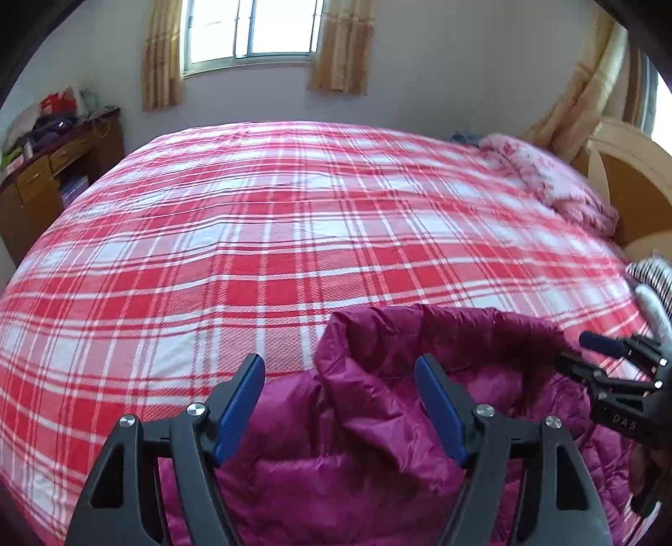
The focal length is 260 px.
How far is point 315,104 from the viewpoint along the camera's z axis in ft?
4.674

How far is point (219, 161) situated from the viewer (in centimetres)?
49.4

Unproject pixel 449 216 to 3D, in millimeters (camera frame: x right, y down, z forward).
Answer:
(190, -126, 405)

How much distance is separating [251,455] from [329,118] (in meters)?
1.877

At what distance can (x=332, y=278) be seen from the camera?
0.272 metres

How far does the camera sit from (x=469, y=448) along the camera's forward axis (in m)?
0.060

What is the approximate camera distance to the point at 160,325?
0.203m

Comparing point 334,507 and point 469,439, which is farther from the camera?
point 334,507

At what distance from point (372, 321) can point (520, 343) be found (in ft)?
0.413

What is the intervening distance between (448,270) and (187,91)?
2019mm

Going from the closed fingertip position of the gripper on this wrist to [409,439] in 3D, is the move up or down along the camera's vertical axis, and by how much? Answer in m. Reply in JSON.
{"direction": "down", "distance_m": 0.050}

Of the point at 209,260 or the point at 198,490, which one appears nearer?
the point at 198,490

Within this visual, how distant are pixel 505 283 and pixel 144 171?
792 mm

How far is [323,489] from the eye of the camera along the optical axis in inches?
4.92

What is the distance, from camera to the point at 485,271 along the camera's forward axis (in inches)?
12.30

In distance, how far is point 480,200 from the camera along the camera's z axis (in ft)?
1.630

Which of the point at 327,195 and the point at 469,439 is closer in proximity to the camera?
the point at 469,439

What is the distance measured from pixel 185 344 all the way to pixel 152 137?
211.1 cm

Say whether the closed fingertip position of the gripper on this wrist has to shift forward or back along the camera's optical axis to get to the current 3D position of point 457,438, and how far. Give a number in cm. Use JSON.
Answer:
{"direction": "back", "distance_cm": 6.5}

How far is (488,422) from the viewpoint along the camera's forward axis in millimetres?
64

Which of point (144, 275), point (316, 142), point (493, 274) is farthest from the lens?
point (316, 142)

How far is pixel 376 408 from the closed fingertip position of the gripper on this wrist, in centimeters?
4.1

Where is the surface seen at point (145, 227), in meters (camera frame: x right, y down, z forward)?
(-0.298, -0.096, 0.307)

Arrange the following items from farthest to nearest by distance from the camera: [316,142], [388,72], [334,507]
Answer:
[388,72], [316,142], [334,507]

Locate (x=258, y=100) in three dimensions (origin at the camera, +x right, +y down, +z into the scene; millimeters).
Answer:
(-546, -1289, 1350)

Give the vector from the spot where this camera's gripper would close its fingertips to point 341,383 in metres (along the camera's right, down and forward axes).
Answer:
(0.002, 0.020, 0.011)

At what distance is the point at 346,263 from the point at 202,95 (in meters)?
1.890
